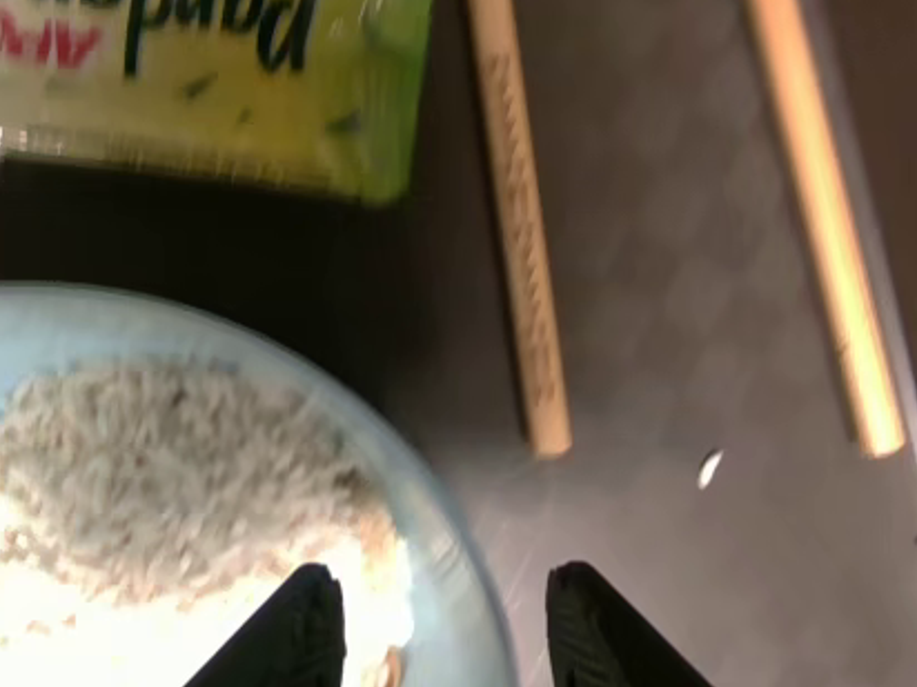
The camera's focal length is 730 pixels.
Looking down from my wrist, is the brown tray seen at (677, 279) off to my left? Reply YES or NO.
NO
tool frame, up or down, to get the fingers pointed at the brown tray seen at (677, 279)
up
